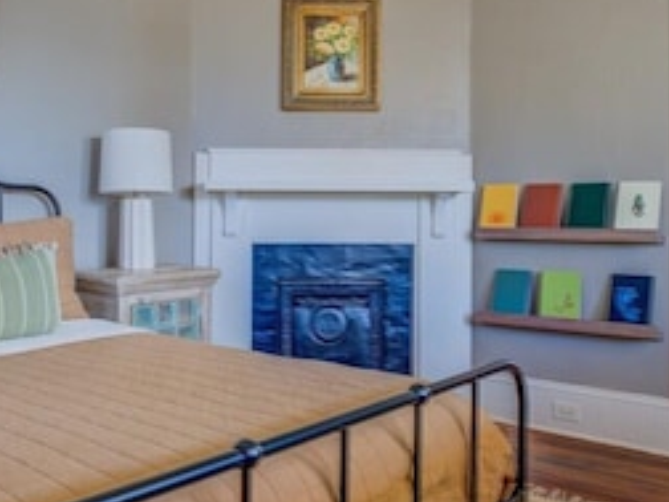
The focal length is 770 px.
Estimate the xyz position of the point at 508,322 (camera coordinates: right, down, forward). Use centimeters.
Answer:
(87, 37, 406)

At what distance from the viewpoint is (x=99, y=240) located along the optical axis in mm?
3623

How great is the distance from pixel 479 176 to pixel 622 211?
0.77 metres

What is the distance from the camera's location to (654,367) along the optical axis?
3731mm

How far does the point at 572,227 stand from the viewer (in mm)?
3885

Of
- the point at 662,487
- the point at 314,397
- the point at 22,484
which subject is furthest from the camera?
the point at 662,487

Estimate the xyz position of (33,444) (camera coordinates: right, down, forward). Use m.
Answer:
(-0.56, 0.36, 1.36)

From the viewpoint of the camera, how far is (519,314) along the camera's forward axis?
405 centimetres

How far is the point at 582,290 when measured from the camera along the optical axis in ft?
12.9

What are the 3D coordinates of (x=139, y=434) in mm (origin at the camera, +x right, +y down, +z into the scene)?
(-383, 355, 1454)

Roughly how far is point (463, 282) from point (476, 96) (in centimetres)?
101

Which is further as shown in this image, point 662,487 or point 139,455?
point 662,487

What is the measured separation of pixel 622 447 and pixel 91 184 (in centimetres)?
281

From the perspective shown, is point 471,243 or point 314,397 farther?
point 471,243

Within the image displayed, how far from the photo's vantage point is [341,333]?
4128mm

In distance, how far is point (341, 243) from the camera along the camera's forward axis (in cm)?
414

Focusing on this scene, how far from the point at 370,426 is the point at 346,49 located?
2895mm

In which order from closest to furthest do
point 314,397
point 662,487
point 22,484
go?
point 22,484 < point 314,397 < point 662,487

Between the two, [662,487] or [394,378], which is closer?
[394,378]

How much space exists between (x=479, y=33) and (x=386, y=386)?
9.31 feet

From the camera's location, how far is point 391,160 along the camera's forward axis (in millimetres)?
4061

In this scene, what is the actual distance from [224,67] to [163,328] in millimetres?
1494

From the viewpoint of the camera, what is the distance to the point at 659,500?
3.08 metres
